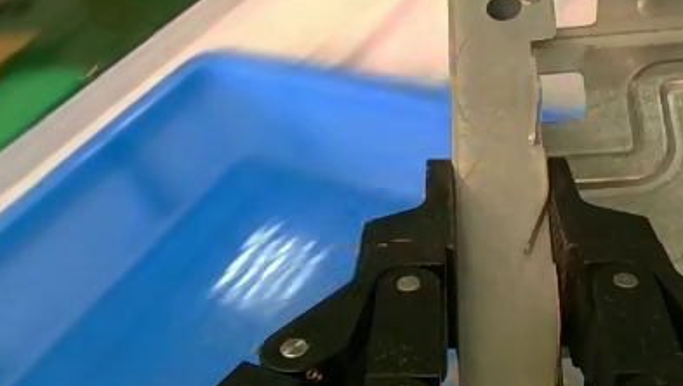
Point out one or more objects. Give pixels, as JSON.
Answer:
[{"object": "blue bin", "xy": [21, 336]}]

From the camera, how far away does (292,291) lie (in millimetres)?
405

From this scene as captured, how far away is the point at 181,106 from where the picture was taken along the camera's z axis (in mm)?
463

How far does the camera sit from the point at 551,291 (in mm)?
146

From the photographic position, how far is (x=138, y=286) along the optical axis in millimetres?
445

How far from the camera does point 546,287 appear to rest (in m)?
0.146

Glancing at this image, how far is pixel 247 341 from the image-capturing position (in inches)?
15.37

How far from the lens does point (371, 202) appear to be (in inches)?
17.13

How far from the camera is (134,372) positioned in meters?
0.399
